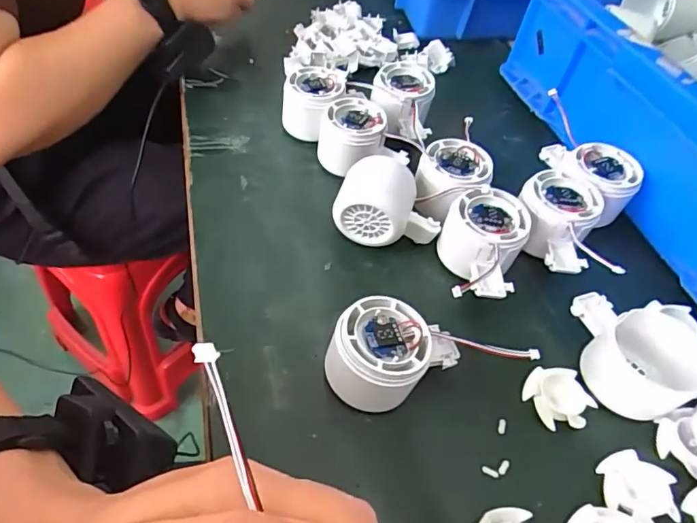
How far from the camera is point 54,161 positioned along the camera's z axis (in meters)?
0.582

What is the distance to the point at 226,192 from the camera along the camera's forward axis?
0.436 m

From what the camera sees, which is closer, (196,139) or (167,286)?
(196,139)

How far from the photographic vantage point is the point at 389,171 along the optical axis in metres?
0.379

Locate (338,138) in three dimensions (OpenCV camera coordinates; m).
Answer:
(-0.011, -0.107, 0.433)

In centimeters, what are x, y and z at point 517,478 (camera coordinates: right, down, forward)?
(10.0, 13.0, 32.5)

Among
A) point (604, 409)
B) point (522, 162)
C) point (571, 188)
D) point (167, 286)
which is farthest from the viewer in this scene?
point (167, 286)

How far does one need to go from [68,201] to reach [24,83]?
25.1cm

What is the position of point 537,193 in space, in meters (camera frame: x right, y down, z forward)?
(0.147, -0.055, 0.417)

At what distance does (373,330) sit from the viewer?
0.313 meters

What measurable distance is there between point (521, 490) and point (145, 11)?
487mm

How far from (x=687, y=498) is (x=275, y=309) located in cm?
27.5

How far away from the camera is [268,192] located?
1.465ft

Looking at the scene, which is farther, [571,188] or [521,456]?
[571,188]

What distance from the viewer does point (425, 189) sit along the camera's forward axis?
0.423 meters

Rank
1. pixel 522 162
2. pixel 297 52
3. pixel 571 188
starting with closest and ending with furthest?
pixel 571 188 → pixel 522 162 → pixel 297 52

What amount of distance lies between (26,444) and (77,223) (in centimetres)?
48.4

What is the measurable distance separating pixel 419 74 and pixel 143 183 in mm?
363

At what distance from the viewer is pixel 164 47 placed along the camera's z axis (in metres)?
0.473

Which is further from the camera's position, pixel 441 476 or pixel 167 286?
pixel 167 286

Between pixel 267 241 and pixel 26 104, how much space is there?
23.1cm

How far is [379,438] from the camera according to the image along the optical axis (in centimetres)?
32.7

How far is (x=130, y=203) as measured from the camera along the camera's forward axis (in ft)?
2.006
